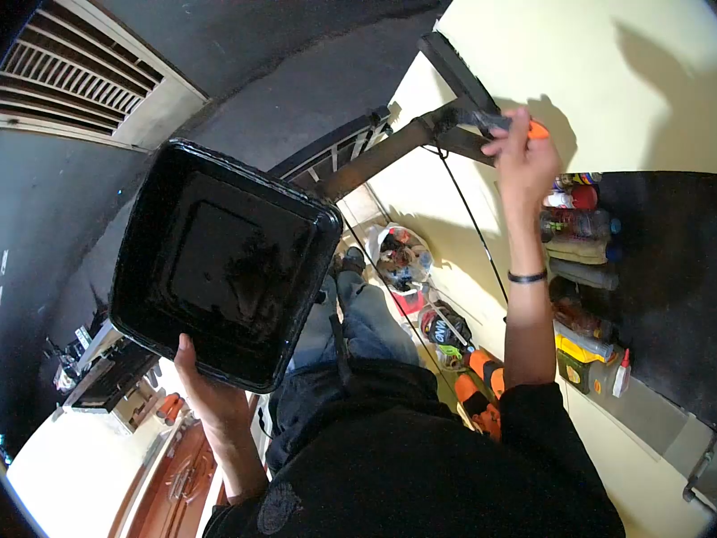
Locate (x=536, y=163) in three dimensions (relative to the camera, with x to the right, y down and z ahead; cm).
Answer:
(19.3, -11.5, 23.8)

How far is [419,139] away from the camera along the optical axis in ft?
1.297

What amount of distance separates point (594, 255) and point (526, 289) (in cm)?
38.5

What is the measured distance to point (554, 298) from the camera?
62.8 cm

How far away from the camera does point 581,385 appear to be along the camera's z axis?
1.988 ft

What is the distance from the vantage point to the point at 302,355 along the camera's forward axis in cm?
56.3

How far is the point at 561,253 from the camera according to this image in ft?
1.842

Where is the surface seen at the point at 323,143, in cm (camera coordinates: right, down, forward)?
(-10.8, -37.1, 75.6)

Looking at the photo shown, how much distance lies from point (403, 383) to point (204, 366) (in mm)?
335

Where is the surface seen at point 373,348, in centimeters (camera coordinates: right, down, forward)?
(3.0, 16.6, 55.9)

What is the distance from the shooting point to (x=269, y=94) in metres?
1.788

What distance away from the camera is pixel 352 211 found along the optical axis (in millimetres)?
2194

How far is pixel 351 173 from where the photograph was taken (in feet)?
1.245

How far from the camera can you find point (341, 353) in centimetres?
52.2
